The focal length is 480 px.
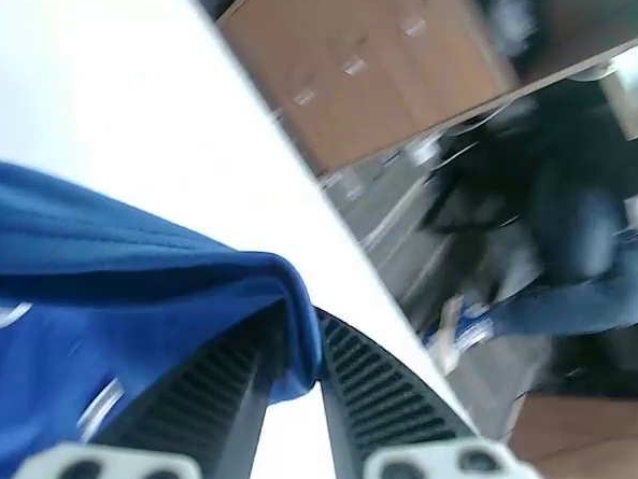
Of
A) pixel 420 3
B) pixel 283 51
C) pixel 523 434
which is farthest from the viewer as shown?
pixel 523 434

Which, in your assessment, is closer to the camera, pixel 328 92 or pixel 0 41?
pixel 0 41

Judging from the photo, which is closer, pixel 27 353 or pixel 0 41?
pixel 27 353

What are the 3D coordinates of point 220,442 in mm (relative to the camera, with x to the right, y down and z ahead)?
(-17, 35, 83)

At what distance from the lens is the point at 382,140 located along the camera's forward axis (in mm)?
1378

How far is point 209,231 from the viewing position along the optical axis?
13.99 inches

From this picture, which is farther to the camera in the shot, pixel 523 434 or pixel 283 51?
pixel 523 434

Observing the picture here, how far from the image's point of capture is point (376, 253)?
166.1 centimetres

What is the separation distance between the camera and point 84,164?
12.23 inches

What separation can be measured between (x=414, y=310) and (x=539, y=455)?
62.3cm

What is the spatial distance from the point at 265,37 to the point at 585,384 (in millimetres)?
1759

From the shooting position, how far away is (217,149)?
377 mm

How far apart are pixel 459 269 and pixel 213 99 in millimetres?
1706

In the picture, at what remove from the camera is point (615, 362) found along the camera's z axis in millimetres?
1878

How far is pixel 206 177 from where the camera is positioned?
14.34 inches

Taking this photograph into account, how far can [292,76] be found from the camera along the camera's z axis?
136.6 centimetres

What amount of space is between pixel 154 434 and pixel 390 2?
3.856 feet

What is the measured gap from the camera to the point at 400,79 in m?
1.216

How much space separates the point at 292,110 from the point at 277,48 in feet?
0.617

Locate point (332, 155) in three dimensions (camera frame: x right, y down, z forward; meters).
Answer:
(0.044, -0.261, 1.509)

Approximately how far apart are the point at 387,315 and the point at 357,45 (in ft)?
3.059

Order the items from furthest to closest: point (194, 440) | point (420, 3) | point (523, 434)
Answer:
point (523, 434)
point (420, 3)
point (194, 440)

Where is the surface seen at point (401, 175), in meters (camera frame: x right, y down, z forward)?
(0.316, -0.242, 1.845)
